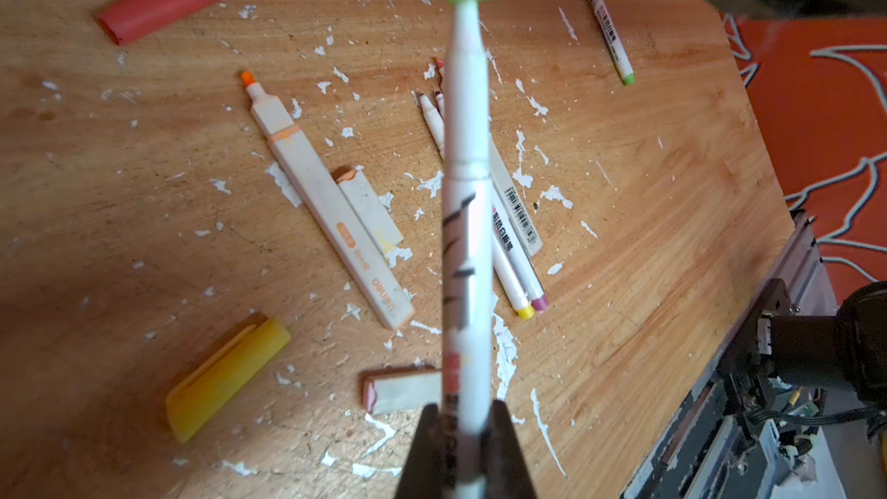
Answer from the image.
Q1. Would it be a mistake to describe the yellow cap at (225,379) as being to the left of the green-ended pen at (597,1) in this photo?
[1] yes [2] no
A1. 2

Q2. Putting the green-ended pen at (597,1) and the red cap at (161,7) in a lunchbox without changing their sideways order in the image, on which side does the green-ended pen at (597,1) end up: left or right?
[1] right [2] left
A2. 1

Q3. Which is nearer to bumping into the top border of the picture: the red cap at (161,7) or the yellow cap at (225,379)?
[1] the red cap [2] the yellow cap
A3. 1

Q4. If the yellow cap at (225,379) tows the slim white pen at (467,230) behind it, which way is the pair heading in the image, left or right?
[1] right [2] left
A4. 2

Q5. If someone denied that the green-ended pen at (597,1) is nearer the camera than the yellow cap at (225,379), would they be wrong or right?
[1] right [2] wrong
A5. 1

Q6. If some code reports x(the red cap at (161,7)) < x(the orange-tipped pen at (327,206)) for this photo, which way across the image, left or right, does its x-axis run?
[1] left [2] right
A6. 2

